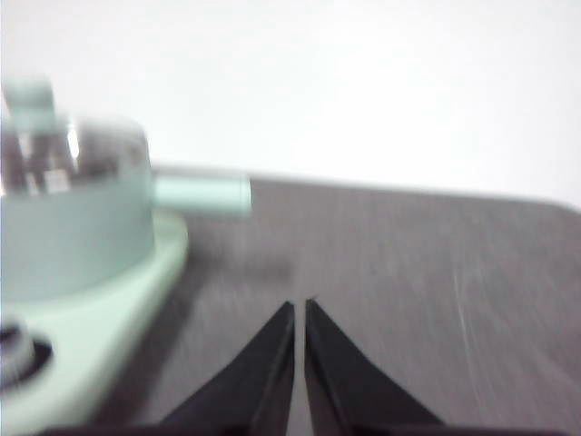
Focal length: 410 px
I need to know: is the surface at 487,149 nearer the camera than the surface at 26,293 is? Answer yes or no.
No.
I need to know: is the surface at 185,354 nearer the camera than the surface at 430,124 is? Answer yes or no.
Yes.
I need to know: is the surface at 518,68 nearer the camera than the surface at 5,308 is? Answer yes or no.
No.
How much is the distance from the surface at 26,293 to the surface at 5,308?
18 mm.
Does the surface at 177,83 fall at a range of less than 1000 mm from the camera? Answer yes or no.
Yes.
